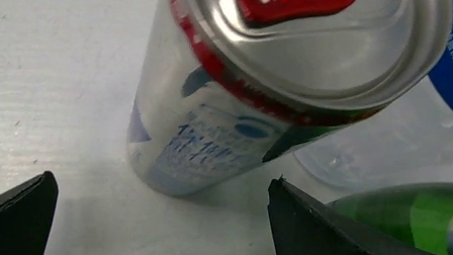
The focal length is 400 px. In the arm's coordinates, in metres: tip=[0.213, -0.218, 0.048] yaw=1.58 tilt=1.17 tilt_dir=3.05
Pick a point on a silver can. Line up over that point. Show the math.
Silver can: at (304, 10)
Spot straight below the gripper: (160, 186)
Error right in the picture ≈ 0.007 m
Error up in the picture ≈ 0.017 m
Picture right, in the arm's axes = (cos(yaw), sin(yaw)) = (cos(1.58), sin(1.58)) = (-0.009, 1.000)
Picture up, in the arm's axes = (-sin(yaw), cos(yaw)) = (-1.000, -0.009)
Move = error right · picture right + error up · picture up = 0.007 · (-0.009, 1.000) + 0.017 · (-1.000, -0.009) = (-0.017, 0.007) m
Target = tip + move = (0.213, -0.218) + (-0.017, 0.007) = (0.196, -0.211) m
Length of the move = √((-0.017)² + 0.007²) = 0.018 m
Lined up before moving (within 0.02 m)? 0.018 < 0.02, so yes
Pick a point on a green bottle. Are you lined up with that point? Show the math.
Green bottle: at (448, 220)
Spot straight below the gripper: (160, 186)
Error right in the picture ≈ 0.072 m
Error up in the picture ≈ -0.014 m
Picture right, in the arm's axes = (cos(yaw), sin(yaw)) = (cos(1.58), sin(1.58)) = (-0.009, 1.000)
Picture up, in the arm's axes = (-sin(yaw), cos(yaw)) = (-1.000, -0.009)
Move = error right · picture right + error up · picture up = 0.072 · (-0.009, 1.000) + (-0.014) · (-1.000, -0.009) = (0.013, 0.072) m
Target = tip + move = (0.213, -0.218) + (0.013, 0.072) = (0.226, -0.146) m
Length of the move = √(0.013² + 0.072²) = 0.073 m
Lined up (within 0.02 m)? 0.073 ≥ 0.02, so no
